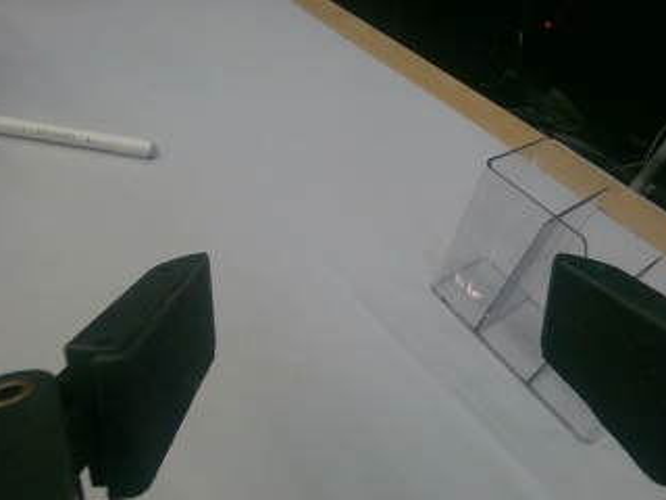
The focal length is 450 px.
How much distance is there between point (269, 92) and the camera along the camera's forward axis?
447mm

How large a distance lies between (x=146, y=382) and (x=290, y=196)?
0.933 ft

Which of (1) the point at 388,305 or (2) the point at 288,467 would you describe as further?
(1) the point at 388,305

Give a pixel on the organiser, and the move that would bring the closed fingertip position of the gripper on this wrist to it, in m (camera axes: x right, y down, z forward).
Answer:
(515, 271), offset (0.085, 0.005, 0.120)

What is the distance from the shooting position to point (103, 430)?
0.06 metres

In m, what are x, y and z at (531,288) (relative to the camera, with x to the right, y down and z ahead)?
(0.103, 0.020, 0.234)

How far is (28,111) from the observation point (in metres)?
0.36

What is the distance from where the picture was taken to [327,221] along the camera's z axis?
33.1cm

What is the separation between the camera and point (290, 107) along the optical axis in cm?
43.2

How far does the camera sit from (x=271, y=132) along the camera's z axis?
1.312ft

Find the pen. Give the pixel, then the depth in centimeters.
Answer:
(55, 132), 33.6 centimeters

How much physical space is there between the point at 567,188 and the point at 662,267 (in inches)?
6.52

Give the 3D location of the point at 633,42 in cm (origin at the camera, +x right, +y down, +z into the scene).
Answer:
(107.2, -73.9, 160.5)

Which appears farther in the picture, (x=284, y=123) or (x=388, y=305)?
(x=284, y=123)

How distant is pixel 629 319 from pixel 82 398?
0.08 m

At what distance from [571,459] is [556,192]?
14.5 cm

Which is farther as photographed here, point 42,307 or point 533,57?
point 533,57

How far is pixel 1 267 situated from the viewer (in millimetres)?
259

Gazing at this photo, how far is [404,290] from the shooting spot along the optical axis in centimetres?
29.8
